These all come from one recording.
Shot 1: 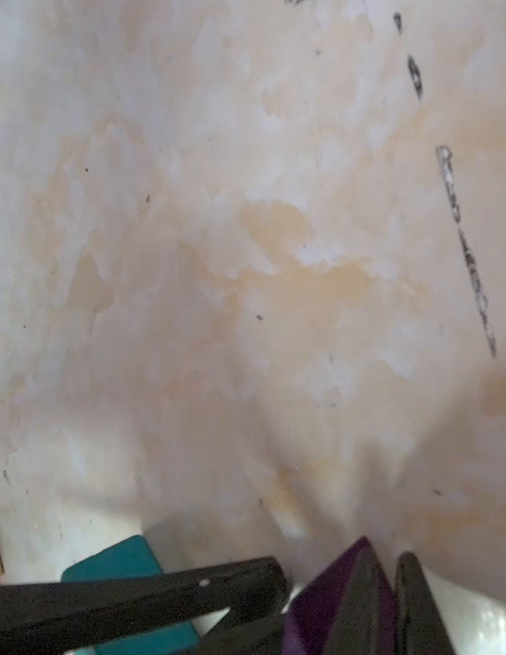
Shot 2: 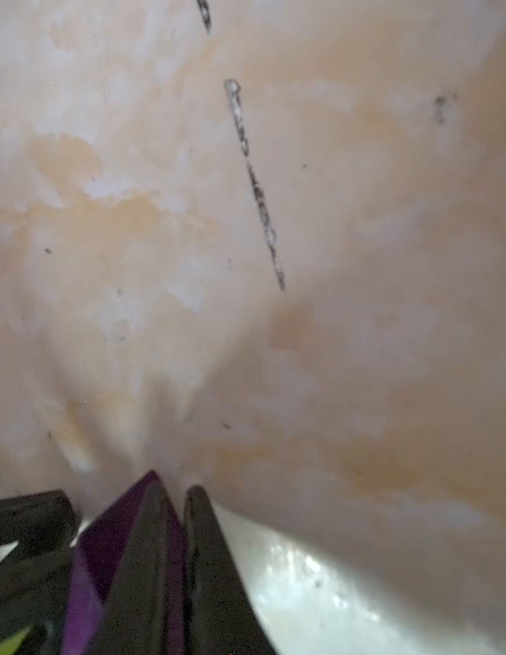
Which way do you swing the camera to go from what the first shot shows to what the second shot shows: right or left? right
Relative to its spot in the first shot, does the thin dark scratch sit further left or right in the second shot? left
